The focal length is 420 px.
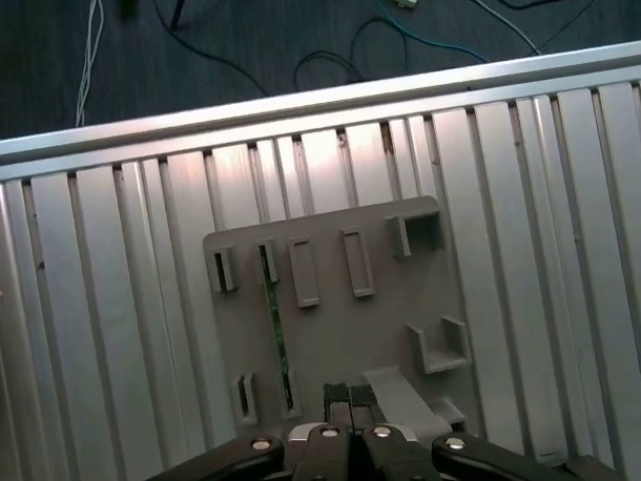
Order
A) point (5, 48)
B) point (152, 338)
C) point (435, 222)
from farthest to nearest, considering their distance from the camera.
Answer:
1. point (5, 48)
2. point (152, 338)
3. point (435, 222)

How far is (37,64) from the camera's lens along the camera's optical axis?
120.0 cm

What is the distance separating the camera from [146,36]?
1.202 m

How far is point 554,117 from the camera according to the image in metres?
0.382

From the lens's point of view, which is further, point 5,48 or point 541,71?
point 5,48

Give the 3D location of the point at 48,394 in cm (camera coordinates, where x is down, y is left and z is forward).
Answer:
(13.3, 23.5, 35.5)

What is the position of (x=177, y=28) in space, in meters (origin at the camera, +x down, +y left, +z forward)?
(-0.616, 0.417, 1.205)

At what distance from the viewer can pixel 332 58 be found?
1.215 metres

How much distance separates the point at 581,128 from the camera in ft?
1.244

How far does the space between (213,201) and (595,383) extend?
0.381 meters

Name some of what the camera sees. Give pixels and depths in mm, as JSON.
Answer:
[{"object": "grey fixture tray", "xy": [334, 343], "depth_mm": 358}]

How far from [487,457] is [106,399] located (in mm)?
352

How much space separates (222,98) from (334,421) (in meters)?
1.203

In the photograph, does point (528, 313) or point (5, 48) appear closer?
point (528, 313)

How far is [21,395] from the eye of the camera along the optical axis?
13.95 inches

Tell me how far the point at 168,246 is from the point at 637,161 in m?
0.432

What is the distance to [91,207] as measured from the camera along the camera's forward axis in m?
0.362

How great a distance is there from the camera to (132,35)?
1202 millimetres
